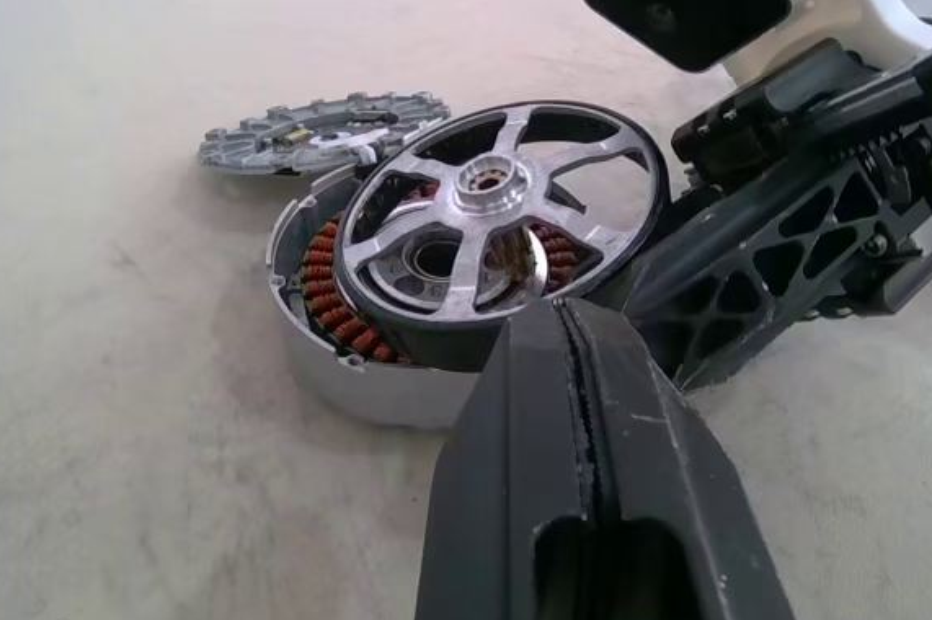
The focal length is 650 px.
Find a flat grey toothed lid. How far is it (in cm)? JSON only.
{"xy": [323, 131], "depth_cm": 23.1}
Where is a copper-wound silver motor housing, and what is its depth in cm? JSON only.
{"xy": [330, 317], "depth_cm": 15.3}
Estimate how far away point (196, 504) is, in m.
0.15
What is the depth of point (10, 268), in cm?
20.2
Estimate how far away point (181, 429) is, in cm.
15.9
